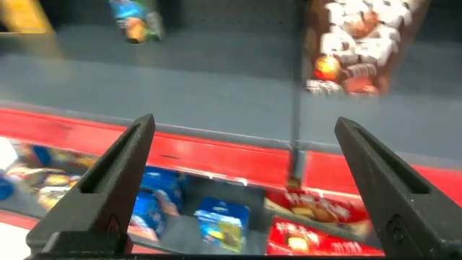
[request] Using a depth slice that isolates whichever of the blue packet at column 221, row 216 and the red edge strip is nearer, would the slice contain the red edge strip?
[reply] Yes
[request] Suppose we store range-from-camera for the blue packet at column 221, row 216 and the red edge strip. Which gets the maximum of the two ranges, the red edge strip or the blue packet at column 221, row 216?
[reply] The blue packet
